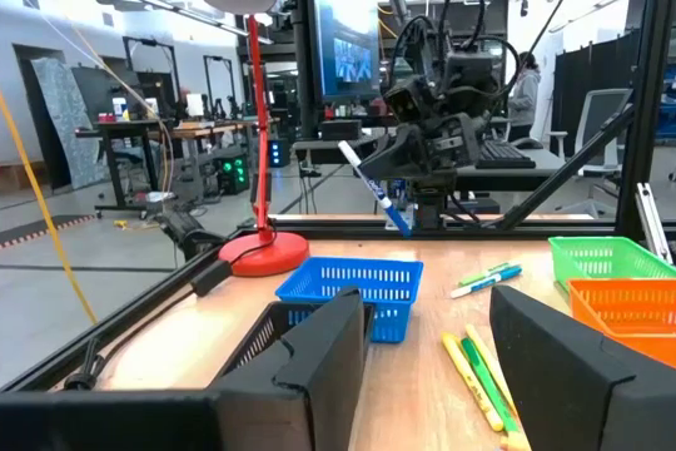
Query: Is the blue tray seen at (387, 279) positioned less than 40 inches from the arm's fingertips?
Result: yes
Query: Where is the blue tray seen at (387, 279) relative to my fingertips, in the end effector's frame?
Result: 0.4 inches to the left; 7.2 inches down; 14.7 inches forward
